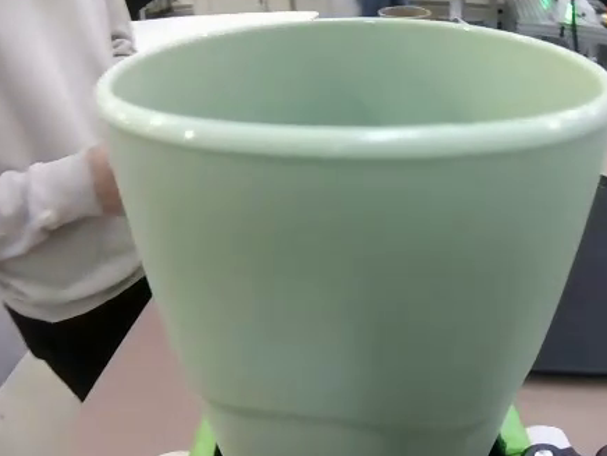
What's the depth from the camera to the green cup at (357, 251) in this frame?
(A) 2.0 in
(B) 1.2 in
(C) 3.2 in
A

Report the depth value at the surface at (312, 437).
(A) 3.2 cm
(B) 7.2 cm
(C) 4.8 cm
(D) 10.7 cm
B

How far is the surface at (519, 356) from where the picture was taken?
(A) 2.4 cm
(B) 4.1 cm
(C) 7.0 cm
C

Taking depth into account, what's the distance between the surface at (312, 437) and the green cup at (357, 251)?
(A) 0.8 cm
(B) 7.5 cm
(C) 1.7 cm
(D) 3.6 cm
D

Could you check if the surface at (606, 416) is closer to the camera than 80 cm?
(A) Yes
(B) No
A

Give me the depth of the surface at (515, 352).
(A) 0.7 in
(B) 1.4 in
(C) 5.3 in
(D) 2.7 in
D

